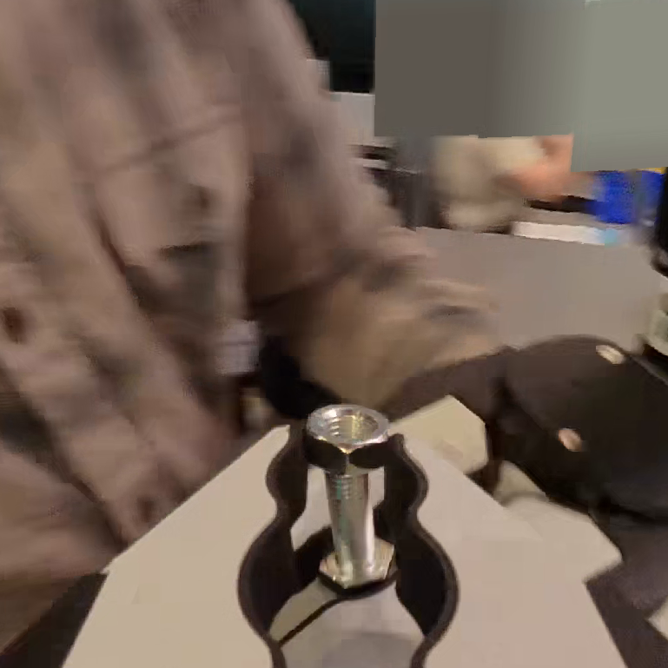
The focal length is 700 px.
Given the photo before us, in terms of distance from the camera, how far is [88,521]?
0.28 m

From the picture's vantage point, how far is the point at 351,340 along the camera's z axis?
1.432ft

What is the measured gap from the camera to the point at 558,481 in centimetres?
19.0

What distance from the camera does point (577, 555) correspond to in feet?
0.53

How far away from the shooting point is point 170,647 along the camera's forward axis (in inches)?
3.00

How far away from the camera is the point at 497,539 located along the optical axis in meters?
0.10

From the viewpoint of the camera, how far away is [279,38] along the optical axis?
40.7 centimetres
